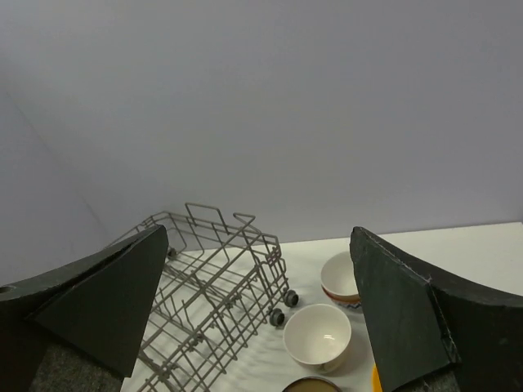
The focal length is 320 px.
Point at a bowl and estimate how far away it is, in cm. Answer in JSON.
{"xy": [319, 331], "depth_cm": 58.0}
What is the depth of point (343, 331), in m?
0.55
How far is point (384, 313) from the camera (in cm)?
10.4
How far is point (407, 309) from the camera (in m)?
0.09
